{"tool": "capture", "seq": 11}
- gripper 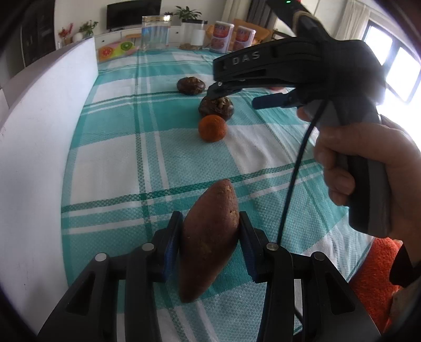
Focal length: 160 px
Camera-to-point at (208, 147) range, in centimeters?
Approximately 17.8 cm
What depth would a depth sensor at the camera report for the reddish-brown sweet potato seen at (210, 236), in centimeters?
Approximately 8.9 cm
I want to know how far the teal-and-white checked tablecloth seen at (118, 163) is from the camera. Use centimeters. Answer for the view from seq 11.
Approximately 14.6 cm
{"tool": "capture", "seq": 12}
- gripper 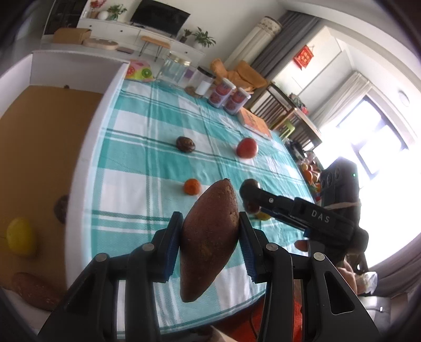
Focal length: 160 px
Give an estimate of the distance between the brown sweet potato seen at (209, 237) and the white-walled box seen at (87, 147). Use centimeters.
Approximately 14.6 cm
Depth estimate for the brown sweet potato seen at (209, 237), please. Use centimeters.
Approximately 8.6 cm
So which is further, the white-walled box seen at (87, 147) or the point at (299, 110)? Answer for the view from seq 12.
The point at (299, 110)
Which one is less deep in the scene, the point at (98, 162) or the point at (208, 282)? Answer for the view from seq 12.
The point at (208, 282)
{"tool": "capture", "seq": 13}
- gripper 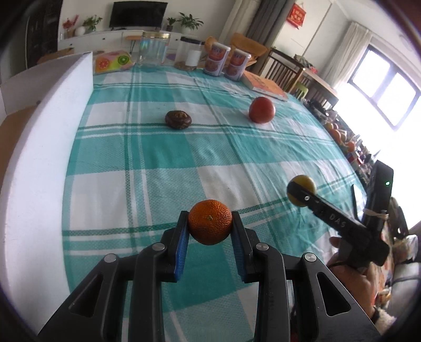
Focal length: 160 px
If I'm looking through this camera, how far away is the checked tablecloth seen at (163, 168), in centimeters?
Approximately 21.3 cm
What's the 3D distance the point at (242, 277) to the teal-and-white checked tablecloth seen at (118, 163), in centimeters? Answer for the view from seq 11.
Approximately 15.4 cm
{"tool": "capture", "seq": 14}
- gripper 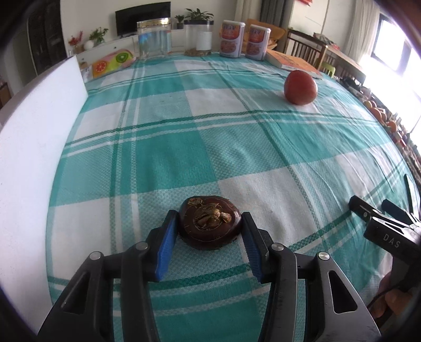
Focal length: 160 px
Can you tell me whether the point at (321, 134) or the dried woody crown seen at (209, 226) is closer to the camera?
The dried woody crown seen at (209, 226)
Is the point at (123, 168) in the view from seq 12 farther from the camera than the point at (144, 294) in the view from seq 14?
Yes
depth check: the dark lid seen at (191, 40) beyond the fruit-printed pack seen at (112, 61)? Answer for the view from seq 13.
Yes
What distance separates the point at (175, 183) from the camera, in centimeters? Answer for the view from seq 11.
Approximately 14.7 cm
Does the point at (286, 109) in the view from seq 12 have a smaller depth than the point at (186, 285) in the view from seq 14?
No
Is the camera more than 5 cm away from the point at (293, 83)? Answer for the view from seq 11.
Yes
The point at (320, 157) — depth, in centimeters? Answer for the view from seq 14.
Approximately 17.7 cm
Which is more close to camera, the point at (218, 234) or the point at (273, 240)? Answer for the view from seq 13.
The point at (218, 234)
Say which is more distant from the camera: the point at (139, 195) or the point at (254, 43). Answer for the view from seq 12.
The point at (254, 43)
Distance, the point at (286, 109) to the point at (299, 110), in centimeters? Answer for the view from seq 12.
Approximately 19.5 cm
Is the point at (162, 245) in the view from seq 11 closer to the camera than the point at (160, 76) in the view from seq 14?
Yes
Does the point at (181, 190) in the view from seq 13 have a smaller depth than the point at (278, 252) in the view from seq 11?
No
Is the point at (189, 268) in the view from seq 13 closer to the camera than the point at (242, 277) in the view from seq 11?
No
